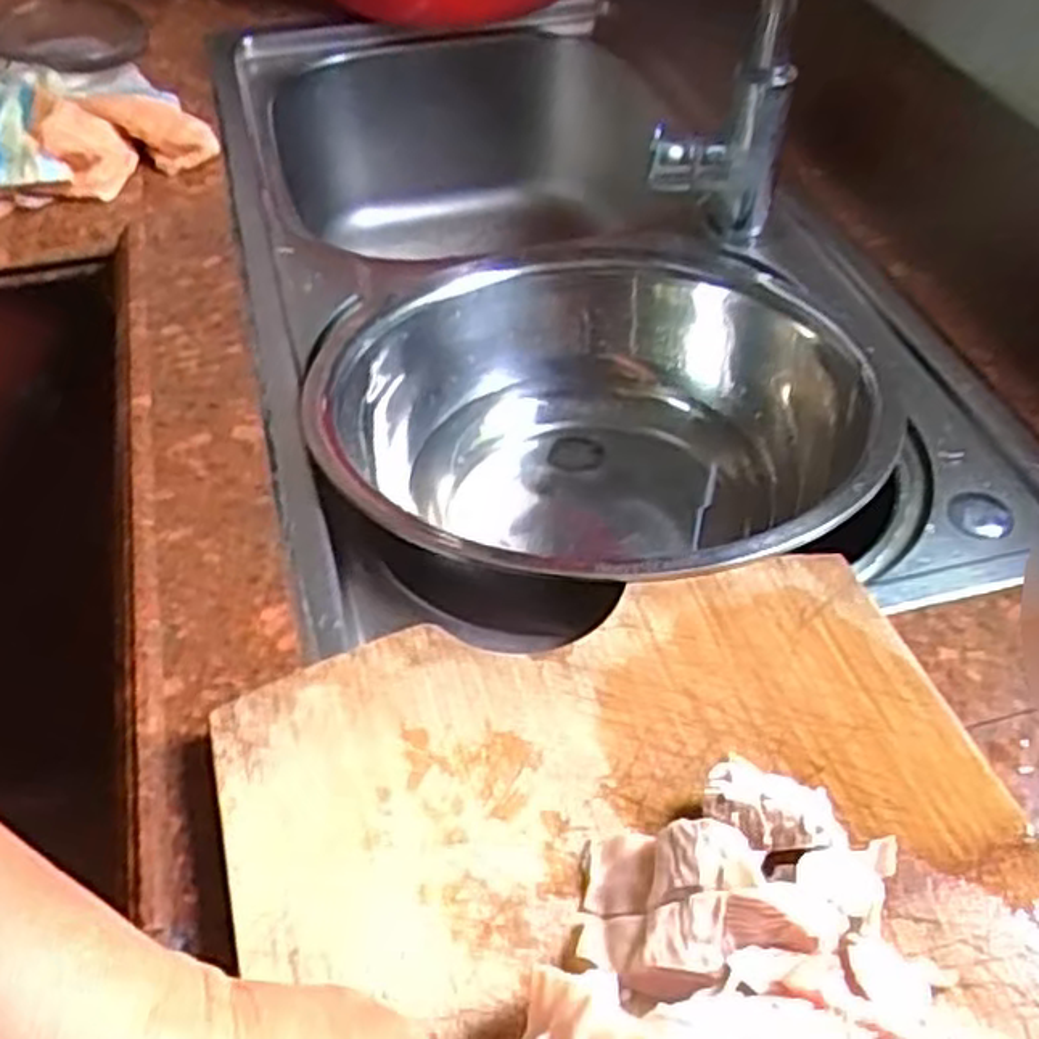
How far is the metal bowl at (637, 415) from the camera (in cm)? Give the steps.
Endpoints: (302, 415), (903, 415)
True span ≈ 37.1 cm
Span in the image = 903 - 302 = 601 px
Focal length ≈ 1030 px
Distance = focal length × true span / span in the image = 1030 × 37.1 / 601 = 63.6 cm
